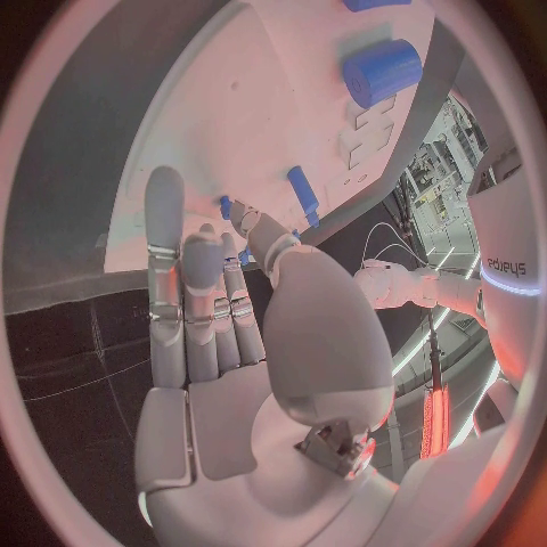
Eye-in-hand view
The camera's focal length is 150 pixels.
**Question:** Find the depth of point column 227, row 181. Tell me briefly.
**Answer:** The camera is 5.1 inches from point column 227, row 181.

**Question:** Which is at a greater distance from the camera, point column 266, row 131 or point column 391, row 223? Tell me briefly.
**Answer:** Point column 391, row 223, by depth.

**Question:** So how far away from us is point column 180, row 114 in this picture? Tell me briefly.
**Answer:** That's 2.4 inches.

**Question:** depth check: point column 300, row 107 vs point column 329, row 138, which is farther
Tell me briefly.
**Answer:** The more distant is point column 329, row 138.

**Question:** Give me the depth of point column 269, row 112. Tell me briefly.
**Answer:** Approximately 3.4 inches.

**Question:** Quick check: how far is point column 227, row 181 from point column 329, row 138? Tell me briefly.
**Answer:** I get 4.5 inches.

